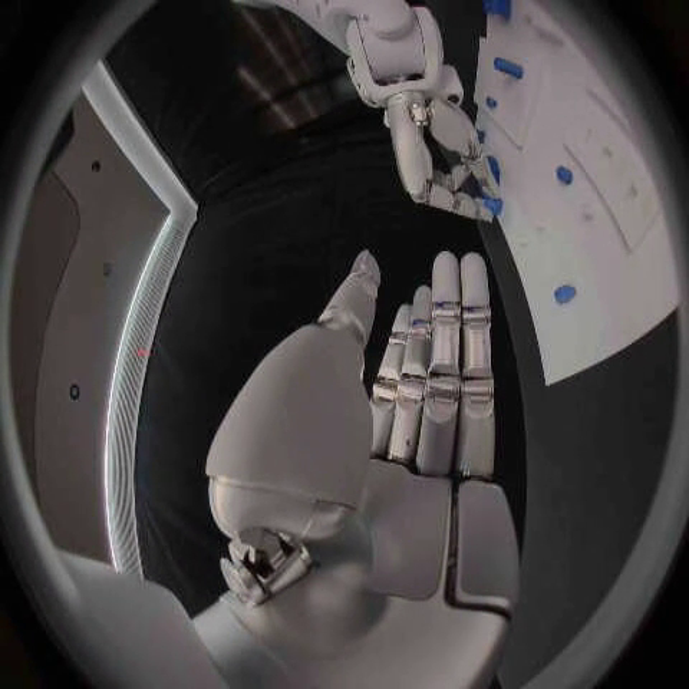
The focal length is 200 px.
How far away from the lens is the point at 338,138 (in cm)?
109.7

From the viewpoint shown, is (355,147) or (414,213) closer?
(414,213)

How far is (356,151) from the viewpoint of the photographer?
3.555ft

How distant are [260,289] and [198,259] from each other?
654 mm

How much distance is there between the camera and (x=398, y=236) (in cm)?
77.8

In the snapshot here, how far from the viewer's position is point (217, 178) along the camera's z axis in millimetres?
1082

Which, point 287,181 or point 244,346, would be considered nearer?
point 244,346

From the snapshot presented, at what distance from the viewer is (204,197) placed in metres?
1.156

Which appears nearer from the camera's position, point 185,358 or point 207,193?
point 185,358

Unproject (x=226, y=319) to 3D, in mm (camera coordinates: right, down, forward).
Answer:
(-562, -93, 798)

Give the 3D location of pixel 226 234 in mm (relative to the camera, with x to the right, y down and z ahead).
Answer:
(-763, -552, 1013)

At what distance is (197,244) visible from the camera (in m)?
1.067

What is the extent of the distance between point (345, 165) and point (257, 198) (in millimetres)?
592

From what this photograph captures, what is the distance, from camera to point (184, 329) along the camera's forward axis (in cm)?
83.7

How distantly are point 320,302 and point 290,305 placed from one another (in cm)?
12.8

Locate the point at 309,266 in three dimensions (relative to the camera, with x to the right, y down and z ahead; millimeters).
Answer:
(-165, -268, 801)

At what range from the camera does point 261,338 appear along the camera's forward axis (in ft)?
2.399

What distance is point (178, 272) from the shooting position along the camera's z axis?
3.356 feet

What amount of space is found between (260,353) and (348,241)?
52.3 centimetres

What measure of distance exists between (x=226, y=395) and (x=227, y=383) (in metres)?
0.038

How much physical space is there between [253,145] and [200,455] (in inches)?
59.14
